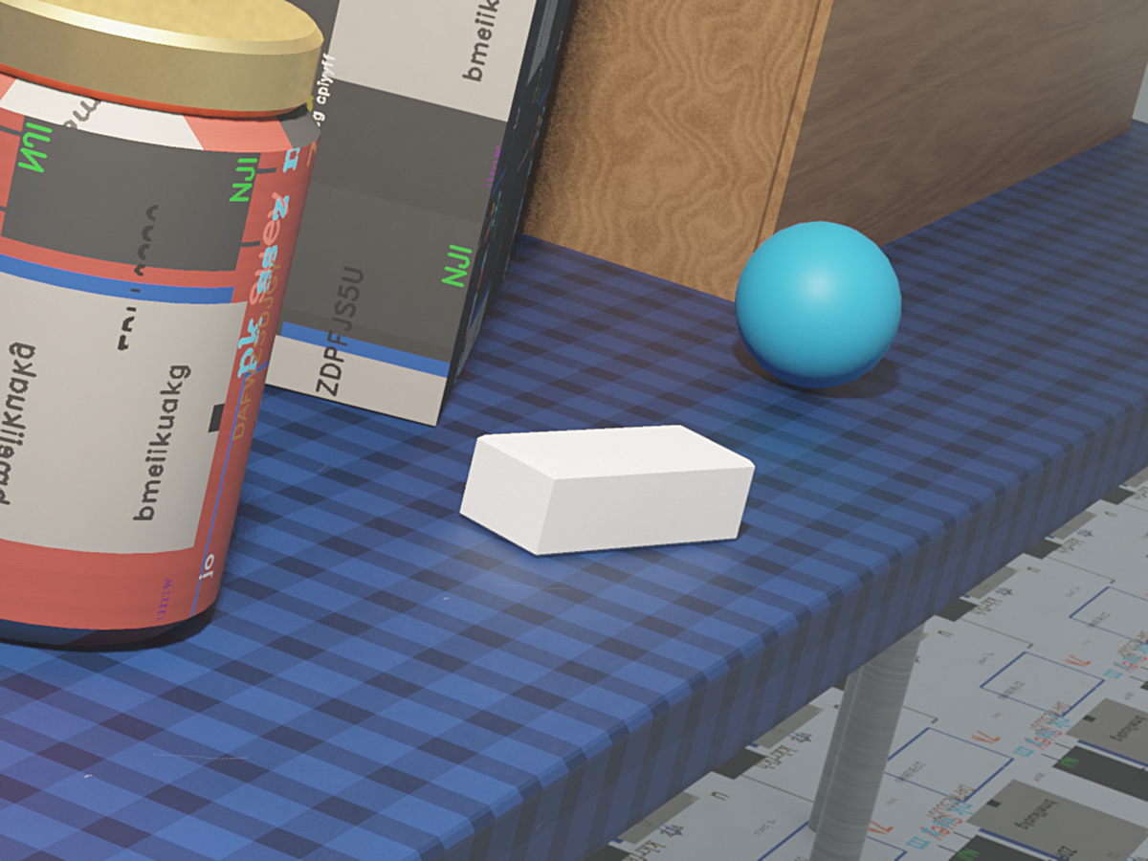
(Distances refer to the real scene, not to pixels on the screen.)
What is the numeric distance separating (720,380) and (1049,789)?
5.798 ft

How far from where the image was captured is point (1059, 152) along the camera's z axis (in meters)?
1.491

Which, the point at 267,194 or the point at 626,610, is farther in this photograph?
the point at 626,610

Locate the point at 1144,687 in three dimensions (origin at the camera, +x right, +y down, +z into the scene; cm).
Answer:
(45.2, 20.4, 306.1)

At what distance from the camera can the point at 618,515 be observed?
2.889 feet

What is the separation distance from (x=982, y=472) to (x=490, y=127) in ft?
0.608

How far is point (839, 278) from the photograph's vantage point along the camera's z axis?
3.427ft

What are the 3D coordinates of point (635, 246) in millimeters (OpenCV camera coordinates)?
(18, -55, 1156)

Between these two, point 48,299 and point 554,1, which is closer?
point 48,299

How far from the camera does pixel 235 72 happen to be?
717mm

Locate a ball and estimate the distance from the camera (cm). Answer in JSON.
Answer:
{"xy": [818, 304], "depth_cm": 104.3}

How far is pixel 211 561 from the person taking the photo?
29.91 inches

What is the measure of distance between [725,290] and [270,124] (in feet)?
1.414

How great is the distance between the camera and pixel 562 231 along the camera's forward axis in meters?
1.164

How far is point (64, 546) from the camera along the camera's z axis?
0.731 m

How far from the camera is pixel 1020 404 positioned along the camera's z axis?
1.110 meters

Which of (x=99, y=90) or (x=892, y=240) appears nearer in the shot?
(x=99, y=90)
